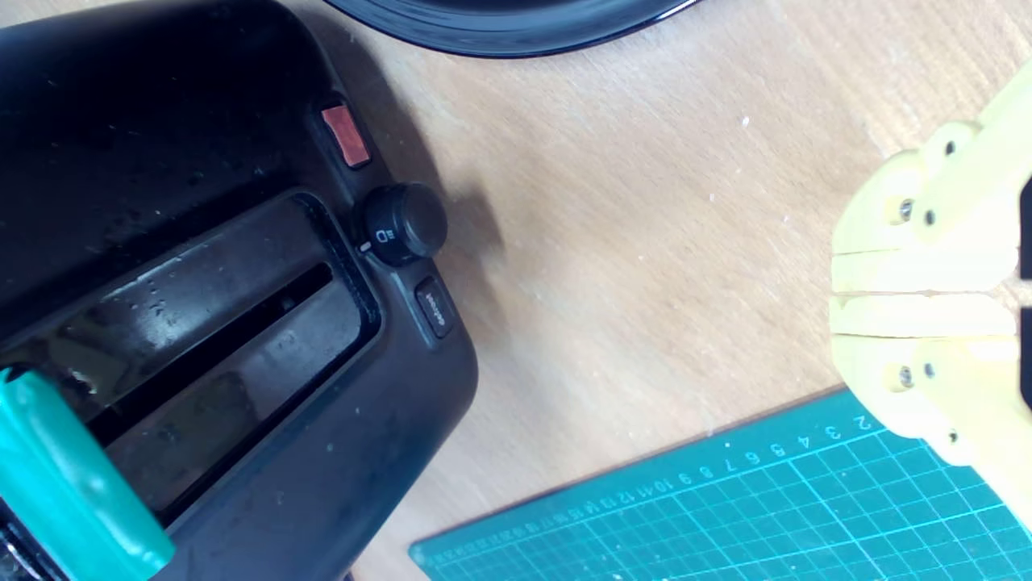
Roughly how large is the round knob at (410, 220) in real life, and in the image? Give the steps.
True size ≈ 3.7 cm
Edges: (366, 234), (444, 210)
Size in pixels = √((444 - 366)² + (234 - 210)²) = 82 px
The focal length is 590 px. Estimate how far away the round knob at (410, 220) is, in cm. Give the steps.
Distance from the camera = focal length × true size / size in pixels = 590 × 3.7 / 82 = 26.6 cm
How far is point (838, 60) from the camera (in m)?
0.224
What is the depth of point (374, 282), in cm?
26.2
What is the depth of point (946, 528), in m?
0.292
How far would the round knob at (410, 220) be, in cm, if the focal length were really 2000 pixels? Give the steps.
Distance from the camera = focal length × true size / size in pixels = 2000 × 3.7 / 82 = 90.2 cm
